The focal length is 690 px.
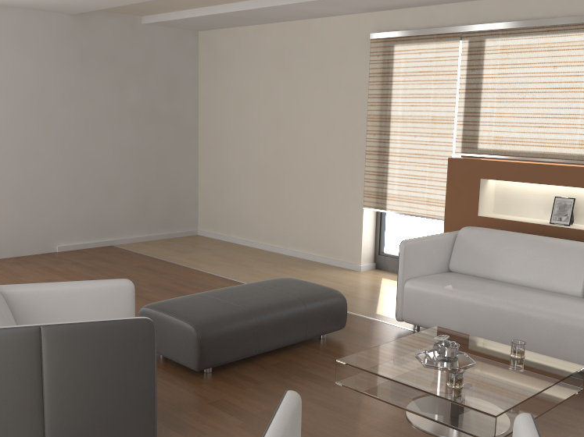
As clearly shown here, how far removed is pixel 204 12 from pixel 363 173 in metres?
2.32

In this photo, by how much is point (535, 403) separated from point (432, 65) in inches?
142

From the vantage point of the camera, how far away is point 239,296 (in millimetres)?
4514

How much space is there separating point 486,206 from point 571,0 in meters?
1.74

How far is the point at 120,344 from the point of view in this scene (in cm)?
290

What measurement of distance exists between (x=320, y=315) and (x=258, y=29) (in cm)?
421

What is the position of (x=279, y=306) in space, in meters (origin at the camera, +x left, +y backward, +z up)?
(0.08, -4.38, -0.56)

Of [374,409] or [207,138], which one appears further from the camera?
[207,138]

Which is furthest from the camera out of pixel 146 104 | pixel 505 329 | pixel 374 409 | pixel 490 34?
pixel 146 104

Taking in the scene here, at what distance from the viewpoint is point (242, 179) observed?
8147mm

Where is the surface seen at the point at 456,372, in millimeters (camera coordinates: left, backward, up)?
(-774, -3231, -724)

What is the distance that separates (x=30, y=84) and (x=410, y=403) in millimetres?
5547

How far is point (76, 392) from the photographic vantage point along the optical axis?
287cm

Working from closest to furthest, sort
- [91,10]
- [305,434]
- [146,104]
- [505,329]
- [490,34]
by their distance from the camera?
[305,434] → [505,329] → [490,34] → [91,10] → [146,104]

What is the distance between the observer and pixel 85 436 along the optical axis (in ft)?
9.54

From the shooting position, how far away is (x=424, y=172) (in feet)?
20.7

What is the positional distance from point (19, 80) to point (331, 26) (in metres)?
3.19

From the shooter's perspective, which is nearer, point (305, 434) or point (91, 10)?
point (305, 434)

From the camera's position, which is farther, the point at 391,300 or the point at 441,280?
the point at 391,300

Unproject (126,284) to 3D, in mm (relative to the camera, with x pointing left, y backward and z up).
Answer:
(857, -3582, -342)

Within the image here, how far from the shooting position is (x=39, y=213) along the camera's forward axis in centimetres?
735

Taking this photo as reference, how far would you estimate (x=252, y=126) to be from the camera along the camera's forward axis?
7.94 m

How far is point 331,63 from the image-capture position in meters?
7.02
